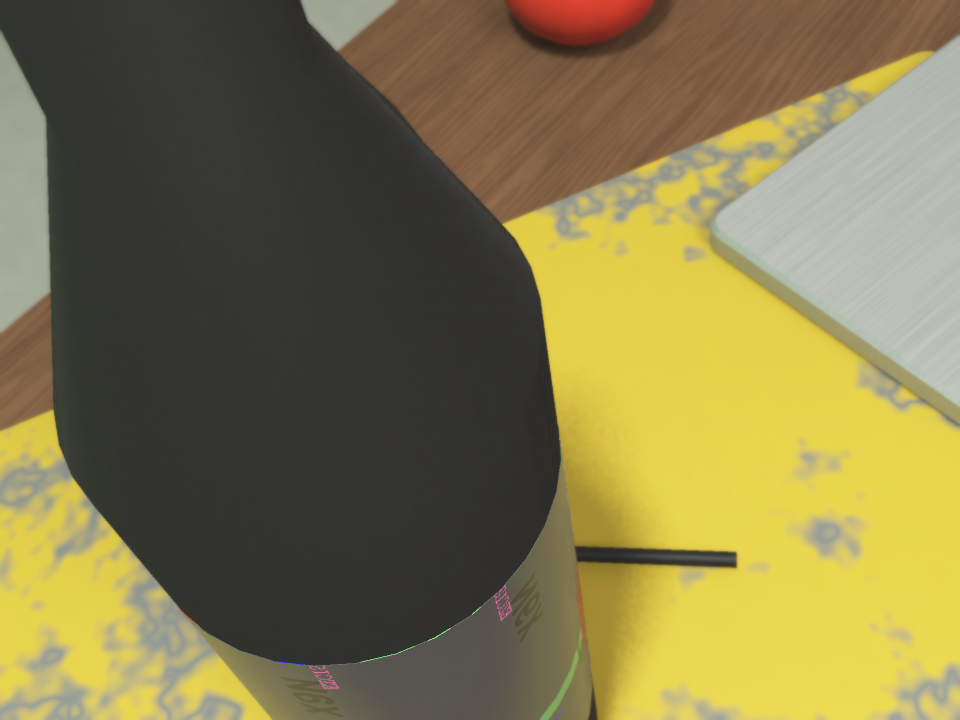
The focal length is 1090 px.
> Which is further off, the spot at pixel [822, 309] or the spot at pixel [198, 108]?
The spot at pixel [822, 309].
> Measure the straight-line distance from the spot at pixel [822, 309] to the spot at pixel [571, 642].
193mm.
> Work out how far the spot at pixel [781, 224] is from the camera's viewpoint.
399mm.
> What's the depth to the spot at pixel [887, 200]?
399mm.
